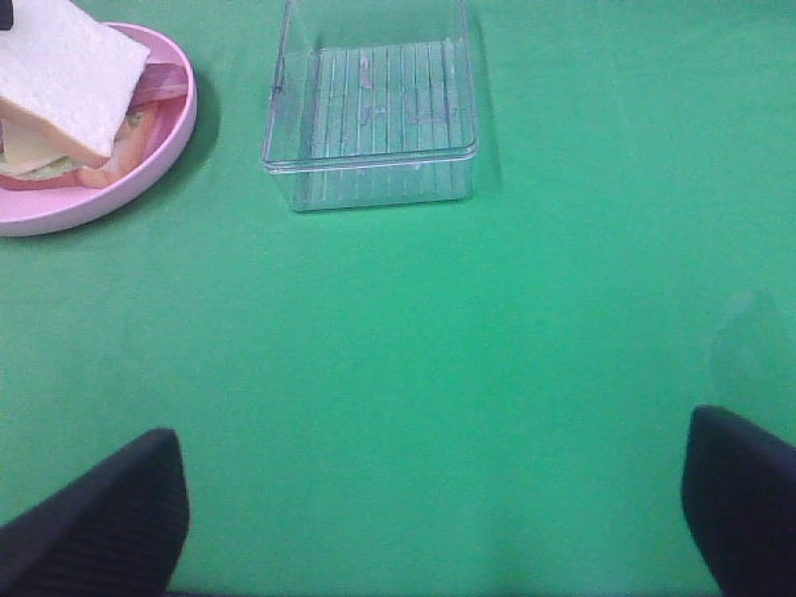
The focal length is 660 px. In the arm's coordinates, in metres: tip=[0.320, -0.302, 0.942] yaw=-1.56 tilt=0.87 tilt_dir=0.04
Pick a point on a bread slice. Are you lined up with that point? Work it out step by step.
Bread slice: at (71, 71)
Where the gripper would land if it went straight down: (424, 583)
Gap right in the image ≈ -0.230 m
Gap up in the image ≈ 0.307 m
Image right, in the arm's axes = (cos(yaw), sin(yaw)) = (cos(-1.56), sin(-1.56)) = (0.011, -1.000)
Image up, in the arm's axes = (-sin(yaw), cos(yaw)) = (1.000, 0.011)
Move = gap right × image right + gap up × image up = -0.230 × (0.011, -1.000) + 0.307 × (1.000, 0.011) = (0.304, 0.233) m
Target = tip + move = (0.320, -0.302) + (0.304, 0.233) = (0.624, -0.069) m
Length of the move = √(0.304² + 0.233²) = 0.383 m
Lined up (within 0.02 m)? 0.383 ≥ 0.02, so no
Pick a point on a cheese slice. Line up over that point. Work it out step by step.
Cheese slice: at (28, 152)
Where the gripper would land if it went straight down: (424, 583)
Gap right in the image ≈ -0.267 m
Gap up in the image ≈ 0.270 m
Image right, in the arm's axes = (cos(yaw), sin(yaw)) = (cos(-1.56), sin(-1.56)) = (0.011, -1.000)
Image up, in the arm's axes = (-sin(yaw), cos(yaw)) = (1.000, 0.011)
Move = gap right × image right + gap up × image up = -0.267 × (0.011, -1.000) + 0.270 × (1.000, 0.011) = (0.267, 0.270) m
Target = tip + move = (0.320, -0.302) + (0.267, 0.270) = (0.587, -0.032) m
Length of the move = √(0.267² + 0.270²) = 0.380 m
Lined up to begin with (within 0.02 m)? 0.380 ≥ 0.02, so no
